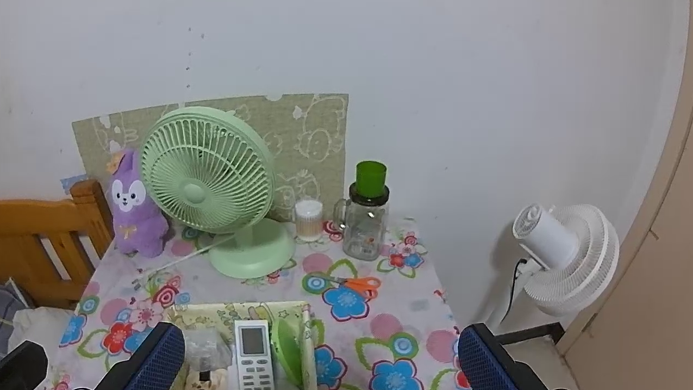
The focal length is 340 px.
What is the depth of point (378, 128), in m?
0.64
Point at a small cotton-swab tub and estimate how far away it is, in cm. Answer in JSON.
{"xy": [310, 221], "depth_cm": 66.2}
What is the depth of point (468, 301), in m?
1.00
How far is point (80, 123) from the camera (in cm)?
56.3
